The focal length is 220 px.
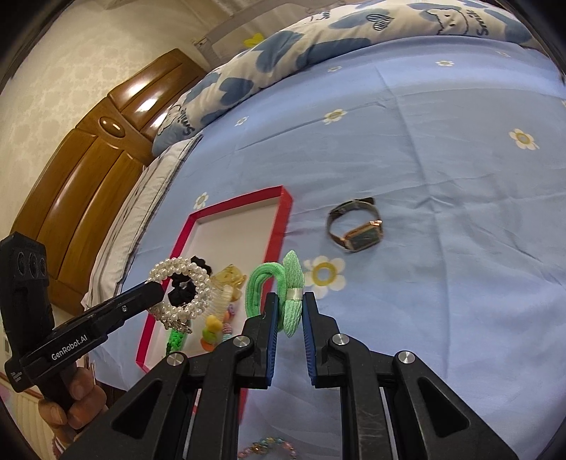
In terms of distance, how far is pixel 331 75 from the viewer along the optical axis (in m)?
0.458

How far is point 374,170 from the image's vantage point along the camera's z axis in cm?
23.9

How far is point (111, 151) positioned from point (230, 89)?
26.68 inches

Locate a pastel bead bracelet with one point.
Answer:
[265, 448]

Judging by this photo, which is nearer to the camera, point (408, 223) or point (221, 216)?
point (408, 223)

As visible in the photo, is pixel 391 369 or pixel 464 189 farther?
pixel 464 189

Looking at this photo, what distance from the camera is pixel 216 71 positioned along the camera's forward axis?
73.7cm

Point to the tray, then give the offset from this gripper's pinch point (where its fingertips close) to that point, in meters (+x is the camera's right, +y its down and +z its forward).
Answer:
(279, 219), offset (-0.010, -0.064, 0.124)

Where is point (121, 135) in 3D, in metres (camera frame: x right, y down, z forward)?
(-0.865, -0.558, 0.776)

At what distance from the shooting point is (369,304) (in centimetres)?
17.0

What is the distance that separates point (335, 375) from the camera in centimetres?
6.4

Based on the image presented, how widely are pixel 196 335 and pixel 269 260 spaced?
0.468 ft

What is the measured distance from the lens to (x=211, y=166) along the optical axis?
504mm

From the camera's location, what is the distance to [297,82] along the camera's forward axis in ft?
1.772

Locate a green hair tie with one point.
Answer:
(283, 283)

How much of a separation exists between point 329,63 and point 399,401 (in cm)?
79.7

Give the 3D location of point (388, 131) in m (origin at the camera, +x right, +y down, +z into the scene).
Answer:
(0.144, -0.159, 0.256)

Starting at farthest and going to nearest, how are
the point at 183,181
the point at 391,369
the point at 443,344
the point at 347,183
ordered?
the point at 183,181, the point at 347,183, the point at 443,344, the point at 391,369

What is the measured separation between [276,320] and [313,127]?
14.18 inches

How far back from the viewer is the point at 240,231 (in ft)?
1.019
